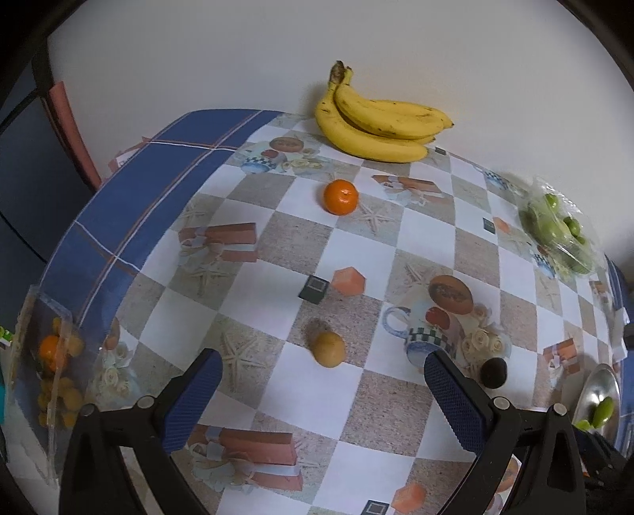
**quick q: the orange seen at (340,193) or the small yellow fruit seen at (329,347), which is smaller in real life?**
the small yellow fruit

**In the camera view, which way is the dark round fruit seen at (494,369) from the orange seen at (340,193): left or right?**
right

**Considering only the image's vertical axis, to reach the orange seen at (340,193), which way does the dark round fruit seen at (494,369) need to move?**
up

**I'm trying to figure out the layout here. Is the dark round fruit seen at (494,369) on the left or the right of the small yellow fruit seen at (329,347) in the photo?**
right

**Is the small yellow fruit seen at (329,347) down or up from the orange seen at (340,193), going by the image?**
down

